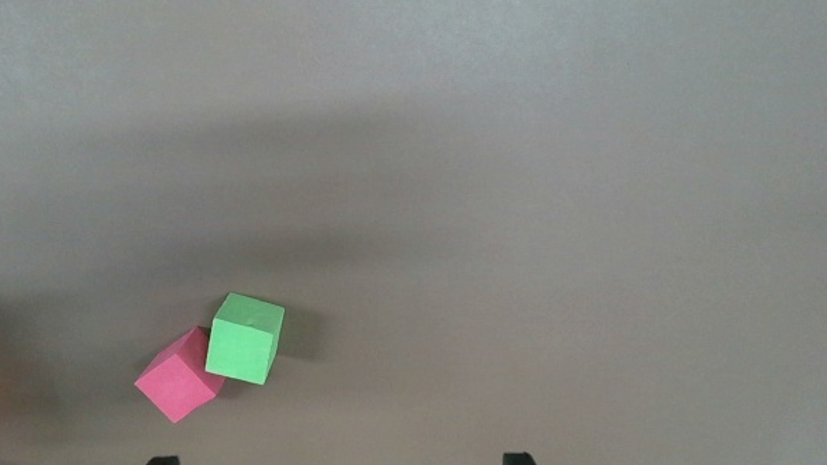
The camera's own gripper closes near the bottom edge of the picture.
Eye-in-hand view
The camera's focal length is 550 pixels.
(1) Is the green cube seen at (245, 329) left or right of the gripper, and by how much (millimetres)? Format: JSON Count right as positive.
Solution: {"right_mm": -112}
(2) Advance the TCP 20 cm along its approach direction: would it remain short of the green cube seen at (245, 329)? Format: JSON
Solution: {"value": true}
